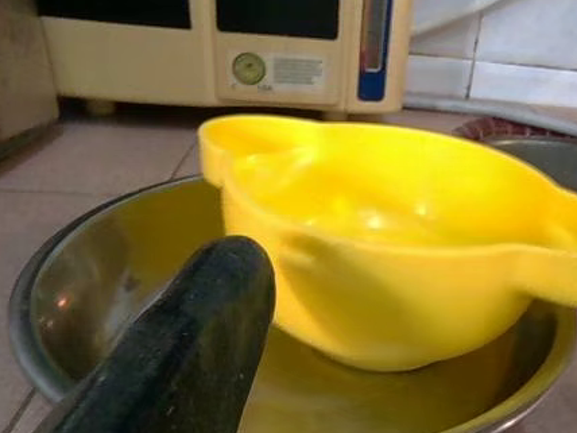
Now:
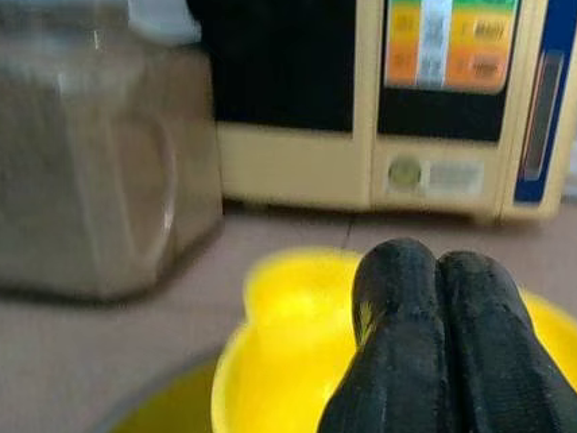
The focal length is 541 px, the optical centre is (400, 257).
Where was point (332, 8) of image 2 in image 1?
out of view
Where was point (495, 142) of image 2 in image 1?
[334, 35]
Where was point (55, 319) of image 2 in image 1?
out of view
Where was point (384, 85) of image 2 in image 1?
out of view
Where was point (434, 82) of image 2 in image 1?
out of view
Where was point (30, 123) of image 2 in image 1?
out of view
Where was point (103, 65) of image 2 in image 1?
out of view
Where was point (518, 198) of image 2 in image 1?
[362, 93]
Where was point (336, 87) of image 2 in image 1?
out of view
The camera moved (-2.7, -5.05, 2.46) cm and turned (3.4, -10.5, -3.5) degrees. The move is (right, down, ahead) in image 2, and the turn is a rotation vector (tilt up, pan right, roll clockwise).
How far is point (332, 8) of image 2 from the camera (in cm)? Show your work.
In image 1: out of view, so can't triangulate
Depth ~ 28.5 cm
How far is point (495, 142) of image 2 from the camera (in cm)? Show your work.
In image 1: (334, 35)
Lens distortion: small
Without the rotation = (334, 35) rotated by (-3.4, 10.5, 3.5) degrees = (446, 72)
Parallax in y = 72 - 142 = -70 px
Pixels from centre = 72 - 257 = -185 px
Depth = (focal length * move down - pixels from centre * move ahead) / parallax = (541 * (-5.05) - (-185) * 2.46) / (-70) = (-2732.05 - (-455.1)) / (-70) = -2276.95 / (-70) = 32.5 cm
